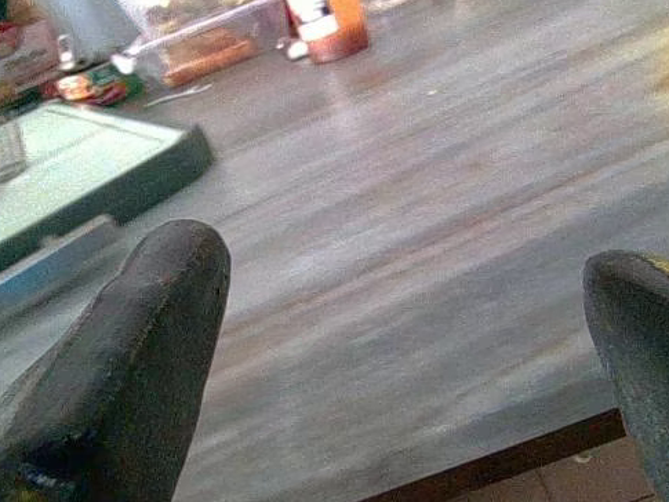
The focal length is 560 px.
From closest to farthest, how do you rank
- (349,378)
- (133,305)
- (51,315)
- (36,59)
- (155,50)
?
(133,305)
(349,378)
(51,315)
(155,50)
(36,59)

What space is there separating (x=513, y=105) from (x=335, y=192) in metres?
0.092

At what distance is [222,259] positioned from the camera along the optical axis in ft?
0.329

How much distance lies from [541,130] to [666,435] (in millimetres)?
171

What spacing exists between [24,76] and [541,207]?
626 millimetres

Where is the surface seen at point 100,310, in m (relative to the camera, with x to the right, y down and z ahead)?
(-0.029, 0.007, 0.073)

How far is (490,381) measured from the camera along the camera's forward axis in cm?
13.5

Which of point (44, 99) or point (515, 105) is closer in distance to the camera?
point (515, 105)

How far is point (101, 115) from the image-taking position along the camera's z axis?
16.99 inches

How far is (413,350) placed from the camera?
15.1cm

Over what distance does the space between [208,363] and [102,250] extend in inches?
7.94

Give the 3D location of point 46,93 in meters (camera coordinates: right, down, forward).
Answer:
(-0.321, -0.177, 0.635)

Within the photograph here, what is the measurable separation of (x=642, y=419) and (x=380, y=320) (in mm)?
91

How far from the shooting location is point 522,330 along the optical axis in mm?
143

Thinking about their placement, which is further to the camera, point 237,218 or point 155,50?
point 155,50

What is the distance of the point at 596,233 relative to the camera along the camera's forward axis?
16.0 cm

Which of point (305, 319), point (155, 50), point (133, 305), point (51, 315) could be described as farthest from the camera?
point (155, 50)

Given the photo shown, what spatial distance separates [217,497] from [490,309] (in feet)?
0.276

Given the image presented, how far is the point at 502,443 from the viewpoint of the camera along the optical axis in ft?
0.401

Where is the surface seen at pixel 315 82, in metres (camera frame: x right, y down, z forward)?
(-0.014, -0.119, 0.388)

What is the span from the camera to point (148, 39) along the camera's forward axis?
53.4cm

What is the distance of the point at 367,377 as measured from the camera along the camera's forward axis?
0.492ft

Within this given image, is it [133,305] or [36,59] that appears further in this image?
[36,59]
